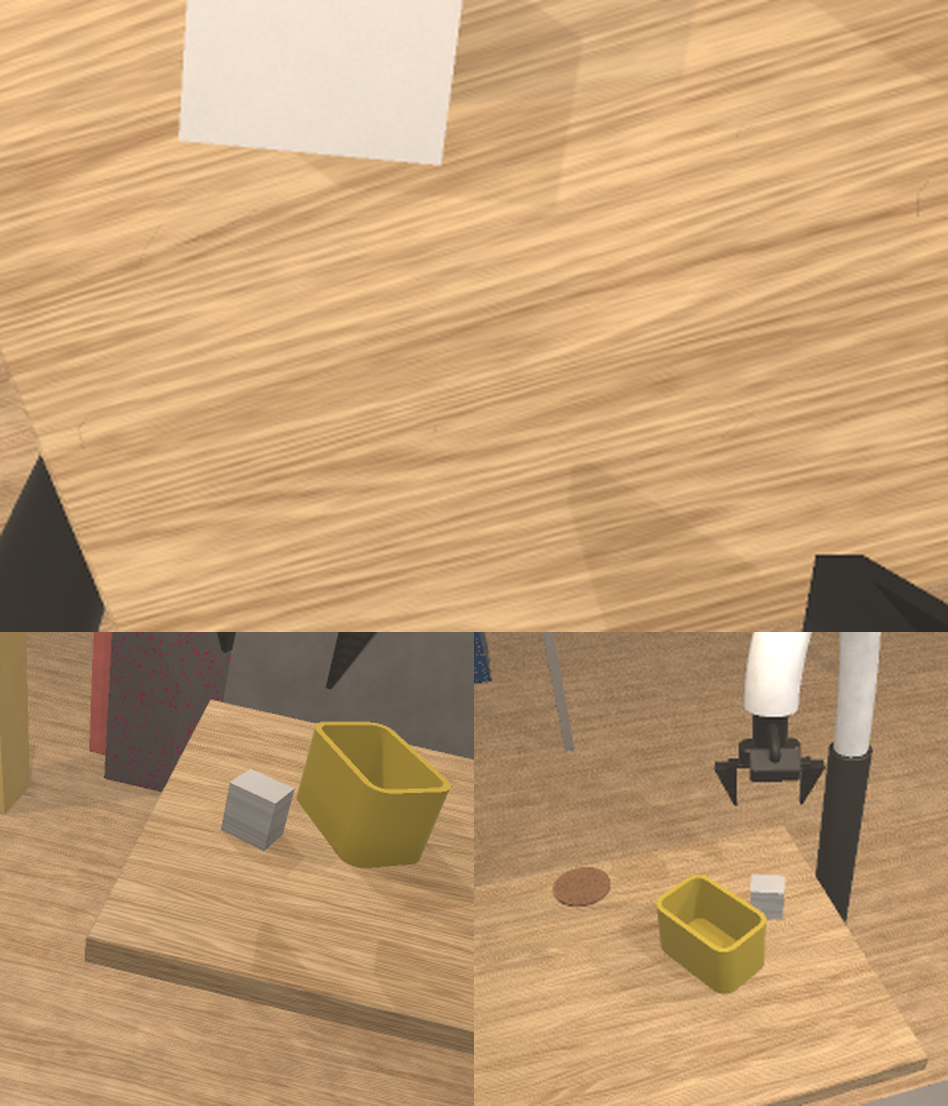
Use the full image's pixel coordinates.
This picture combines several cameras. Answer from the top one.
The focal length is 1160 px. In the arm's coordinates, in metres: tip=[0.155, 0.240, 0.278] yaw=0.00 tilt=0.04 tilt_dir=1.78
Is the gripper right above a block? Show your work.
Block: pixel (320, 40)
Going straight down, the gripper lands at: (327, 154)
Error right in the image ≈ -0.001 m
Error up in the image ≈ 0.036 m
Image right, in the arm's axes = (cos(yaw), sin(yaw)) = (cos(0.00), sin(0.00)) = (1.000, 0.000)
Image up, in the arm's axes = (-sin(yaw), cos(yaw)) = (0.000, 1.000)
Move = error right · image right + error up · image up = -0.001 · (1.000, 0.000) + 0.036 · (0.000, 1.000) = (-0.001, 0.036) m
Goal = tip + move = (0.155, 0.240) + (-0.001, 0.036) = (0.154, 0.276) m
Length of the move = √((-0.001)² + 0.036²) = 0.036 m
Lined up (within 0.02 m)? 0.036 ≥ 0.02, so no
